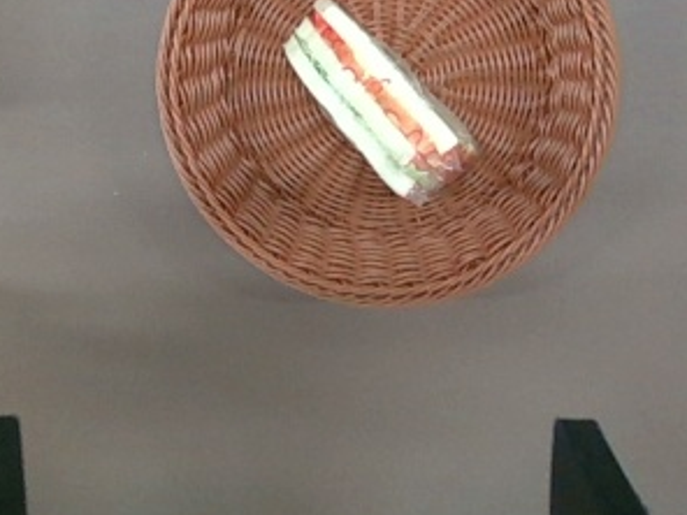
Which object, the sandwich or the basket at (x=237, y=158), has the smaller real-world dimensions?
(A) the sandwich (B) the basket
A
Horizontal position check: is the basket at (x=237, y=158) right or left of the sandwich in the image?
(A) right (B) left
B
